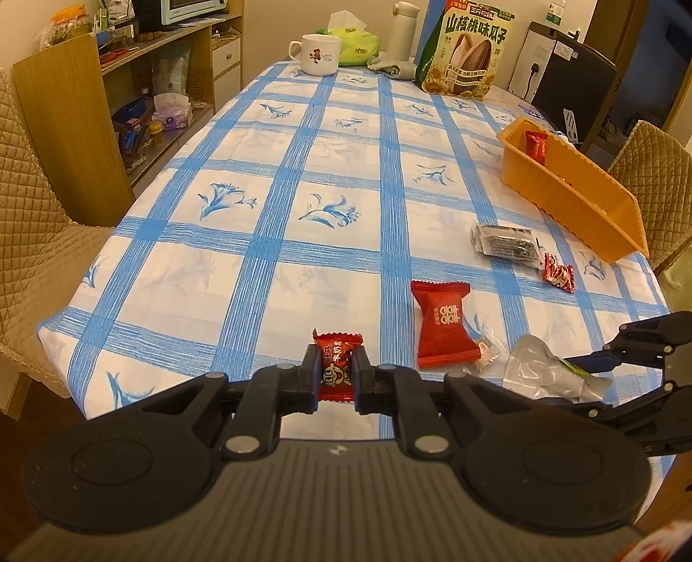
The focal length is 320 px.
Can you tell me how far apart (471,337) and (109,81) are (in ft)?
4.651

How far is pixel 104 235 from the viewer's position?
0.670 meters

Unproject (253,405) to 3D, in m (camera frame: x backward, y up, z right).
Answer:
(-0.075, -0.034, -0.021)

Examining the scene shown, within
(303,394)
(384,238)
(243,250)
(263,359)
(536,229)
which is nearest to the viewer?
(303,394)

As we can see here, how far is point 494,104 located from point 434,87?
0.646 ft

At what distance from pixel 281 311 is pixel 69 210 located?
40.81 inches

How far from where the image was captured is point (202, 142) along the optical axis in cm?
38.3

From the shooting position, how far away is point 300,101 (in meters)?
0.490

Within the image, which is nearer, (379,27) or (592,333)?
(592,333)

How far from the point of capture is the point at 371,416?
20.2cm

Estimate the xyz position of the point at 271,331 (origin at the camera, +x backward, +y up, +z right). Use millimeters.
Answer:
(-234, -43, -49)

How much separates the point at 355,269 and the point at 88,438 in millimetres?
244

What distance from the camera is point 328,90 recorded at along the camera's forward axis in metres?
0.540

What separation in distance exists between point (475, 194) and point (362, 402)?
0.363 metres

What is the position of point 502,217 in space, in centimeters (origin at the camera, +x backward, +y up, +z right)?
(-36.1, 6.9, 20.5)

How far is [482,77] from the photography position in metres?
0.600

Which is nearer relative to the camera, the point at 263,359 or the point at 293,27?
the point at 263,359

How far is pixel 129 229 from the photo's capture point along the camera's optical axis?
276 mm

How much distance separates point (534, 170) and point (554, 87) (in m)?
0.881

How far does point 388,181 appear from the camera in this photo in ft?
1.202

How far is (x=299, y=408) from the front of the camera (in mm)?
92

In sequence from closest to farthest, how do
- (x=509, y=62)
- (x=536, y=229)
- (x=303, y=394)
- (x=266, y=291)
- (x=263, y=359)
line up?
(x=303, y=394), (x=263, y=359), (x=266, y=291), (x=536, y=229), (x=509, y=62)

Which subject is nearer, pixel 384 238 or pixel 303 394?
pixel 303 394
